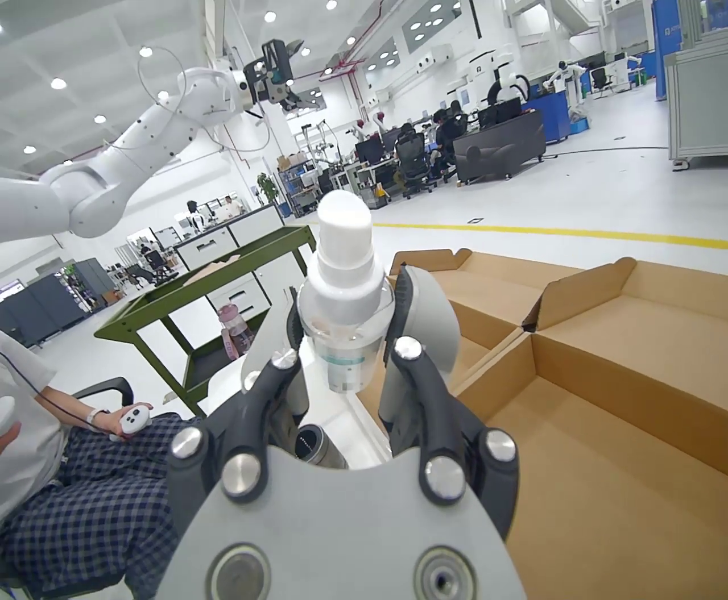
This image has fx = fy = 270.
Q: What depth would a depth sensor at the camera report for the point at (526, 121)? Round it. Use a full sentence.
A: The point at (526, 121) lies at roughly 3.1 m from the camera.
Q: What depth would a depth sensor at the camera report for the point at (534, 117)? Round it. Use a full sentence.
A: The point at (534, 117) lies at roughly 3.1 m from the camera.
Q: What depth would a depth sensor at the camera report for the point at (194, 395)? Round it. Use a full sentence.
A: The point at (194, 395) lies at roughly 0.9 m from the camera.
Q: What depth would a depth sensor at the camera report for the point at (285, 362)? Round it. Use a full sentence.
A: The point at (285, 362) lies at roughly 0.1 m from the camera.
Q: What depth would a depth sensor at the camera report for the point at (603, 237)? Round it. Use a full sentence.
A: The point at (603, 237) lies at roughly 1.5 m from the camera.
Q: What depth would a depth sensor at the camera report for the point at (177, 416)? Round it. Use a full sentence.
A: The point at (177, 416) lies at roughly 0.7 m from the camera.
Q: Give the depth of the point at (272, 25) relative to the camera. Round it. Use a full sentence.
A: The point at (272, 25) is at a depth of 4.3 m.
